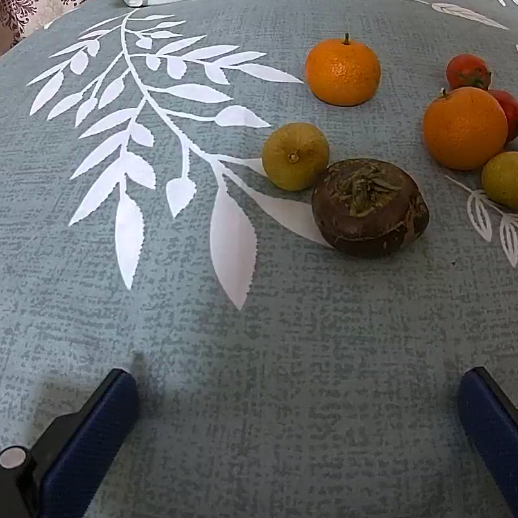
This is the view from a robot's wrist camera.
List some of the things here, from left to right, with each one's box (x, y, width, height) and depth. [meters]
orange fruit: [305, 33, 76, 73], 0.179 m
orange fruit: [422, 87, 86, 84], 0.148 m
red cherry tomato: [446, 54, 45, 36], 0.195 m

